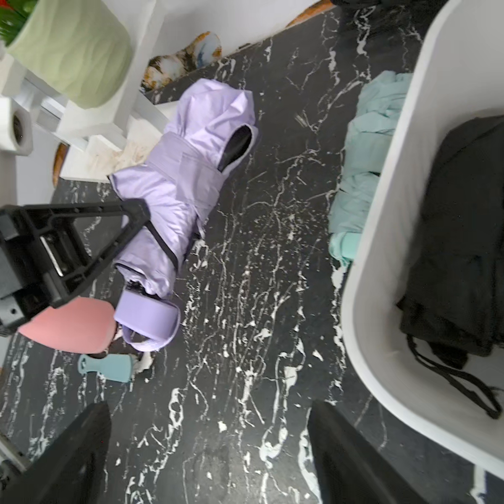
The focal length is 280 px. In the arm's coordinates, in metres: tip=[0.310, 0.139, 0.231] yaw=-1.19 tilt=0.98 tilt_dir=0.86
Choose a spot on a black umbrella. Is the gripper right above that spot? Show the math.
Black umbrella: pixel (481, 227)
Going straight down, the gripper lands at: (345, 388)
Offset right in the picture ≈ 0.113 m
Offset up in the picture ≈ 0.099 m
Picture right, in the arm's axes = (cos(yaw), sin(yaw)) = (cos(-1.19), sin(-1.19)) = (0.372, -0.928)
Picture up, in the arm's axes = (-sin(yaw), cos(yaw)) = (0.928, 0.372)
Move = offset right × picture right + offset up × picture up = 0.113 × (0.372, -0.928) + 0.099 × (0.928, 0.372) = (0.134, -0.068) m
Goal = tip + move = (0.310, 0.139) + (0.134, -0.068) = (0.444, 0.071) m
Distance to move = √(0.134² + (-0.068)²) = 0.150 m
Lined up (within 0.02 m)? 0.150 ≥ 0.02, so no
